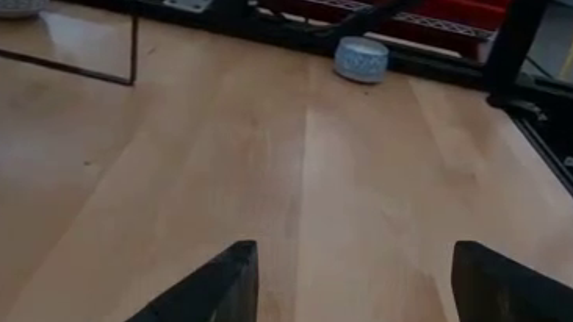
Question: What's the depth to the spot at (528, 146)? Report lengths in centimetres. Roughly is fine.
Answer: ~53cm.

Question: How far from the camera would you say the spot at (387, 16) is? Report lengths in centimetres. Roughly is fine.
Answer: ~63cm.

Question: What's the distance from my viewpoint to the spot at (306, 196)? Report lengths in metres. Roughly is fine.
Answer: ~0.36m.

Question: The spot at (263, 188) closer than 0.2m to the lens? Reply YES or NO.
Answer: NO.

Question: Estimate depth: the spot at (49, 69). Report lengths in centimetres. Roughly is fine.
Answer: ~46cm.

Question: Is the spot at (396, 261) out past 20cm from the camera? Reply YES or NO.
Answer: YES.

